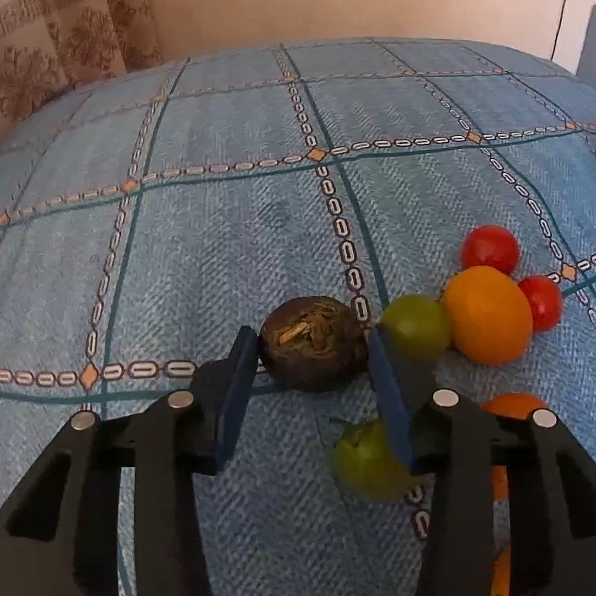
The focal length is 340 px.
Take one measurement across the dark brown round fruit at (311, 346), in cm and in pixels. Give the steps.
True size ≈ 3.6 cm
Opposite edges: (305, 296), (317, 393)
Size in the image = √((317 - 305)² + (393 - 296)²) = 98 px
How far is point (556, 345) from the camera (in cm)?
12.8
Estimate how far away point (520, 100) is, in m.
0.274
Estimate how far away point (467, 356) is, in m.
0.122
